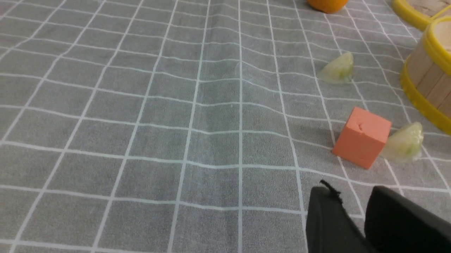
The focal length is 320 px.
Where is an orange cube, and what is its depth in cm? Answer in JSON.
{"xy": [364, 135], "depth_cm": 27.3}
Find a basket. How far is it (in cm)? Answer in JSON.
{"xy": [426, 69], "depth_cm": 36.5}
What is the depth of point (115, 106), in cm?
30.1
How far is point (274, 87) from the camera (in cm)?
36.1
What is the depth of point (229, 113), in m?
0.313
